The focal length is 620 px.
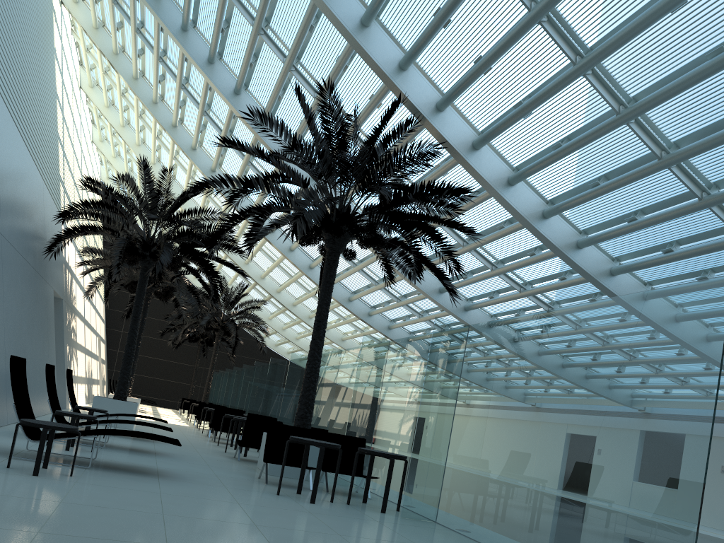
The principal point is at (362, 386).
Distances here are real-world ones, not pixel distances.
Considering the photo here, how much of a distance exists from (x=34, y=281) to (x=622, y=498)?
43.2 feet

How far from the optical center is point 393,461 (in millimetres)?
8094

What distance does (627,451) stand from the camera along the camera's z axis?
5.16 meters

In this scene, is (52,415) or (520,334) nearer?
(520,334)

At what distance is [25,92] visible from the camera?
13242 mm

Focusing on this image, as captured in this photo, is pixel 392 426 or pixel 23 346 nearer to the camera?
pixel 392 426

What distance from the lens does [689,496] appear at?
451 cm

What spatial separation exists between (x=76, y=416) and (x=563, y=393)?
652cm

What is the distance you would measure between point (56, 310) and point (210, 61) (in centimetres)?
836

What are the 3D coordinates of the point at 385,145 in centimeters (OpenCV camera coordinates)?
(43, -438, 1121)

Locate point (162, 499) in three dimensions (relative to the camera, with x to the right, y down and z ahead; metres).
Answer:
(-1.98, 1.12, 6.11)

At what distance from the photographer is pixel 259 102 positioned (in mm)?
16313

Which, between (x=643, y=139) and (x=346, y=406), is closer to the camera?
(x=643, y=139)

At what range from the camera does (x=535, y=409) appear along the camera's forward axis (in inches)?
255

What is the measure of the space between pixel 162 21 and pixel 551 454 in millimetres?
15193

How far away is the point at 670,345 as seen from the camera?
16.2 ft

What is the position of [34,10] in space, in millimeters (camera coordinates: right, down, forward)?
(-7856, -8996, 14777)

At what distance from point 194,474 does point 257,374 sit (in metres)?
13.2

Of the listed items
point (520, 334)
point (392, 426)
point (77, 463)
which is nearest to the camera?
point (520, 334)

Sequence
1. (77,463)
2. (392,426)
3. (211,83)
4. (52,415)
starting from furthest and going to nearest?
(211,83)
(392,426)
(52,415)
(77,463)

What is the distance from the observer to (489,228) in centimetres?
1421

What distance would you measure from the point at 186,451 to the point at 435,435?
573cm
